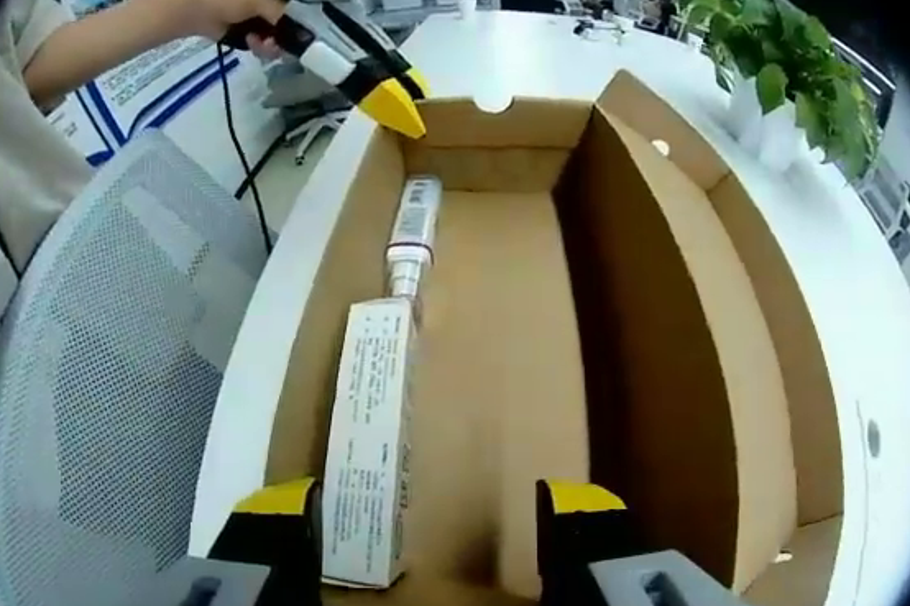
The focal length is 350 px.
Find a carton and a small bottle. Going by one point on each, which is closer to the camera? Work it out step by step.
Carton: at (618, 339), depth ≈ 17.3 cm
Small bottle: at (411, 248), depth ≈ 21.3 cm
Depths: 17.3 < 21.3
Answer: carton
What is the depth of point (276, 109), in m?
1.819
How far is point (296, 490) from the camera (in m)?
0.095
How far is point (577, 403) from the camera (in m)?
0.178
